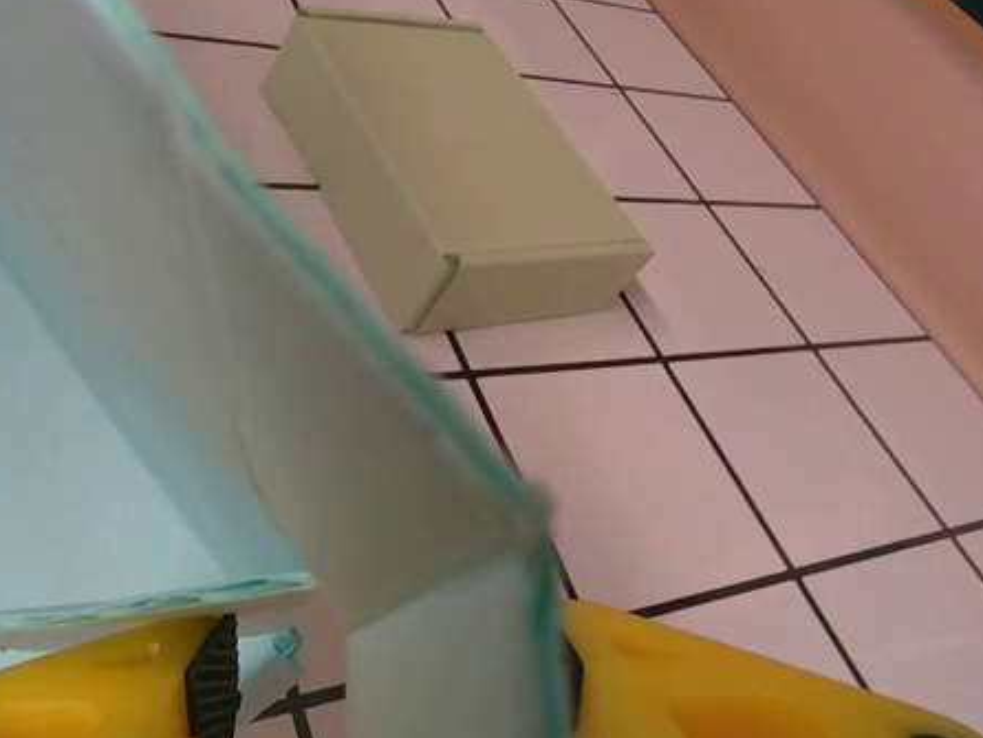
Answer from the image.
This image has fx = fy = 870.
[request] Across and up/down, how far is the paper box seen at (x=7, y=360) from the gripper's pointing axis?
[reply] 9.4 centimetres to the left, 3.2 centimetres down
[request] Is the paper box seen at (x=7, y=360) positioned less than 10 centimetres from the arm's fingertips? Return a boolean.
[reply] false
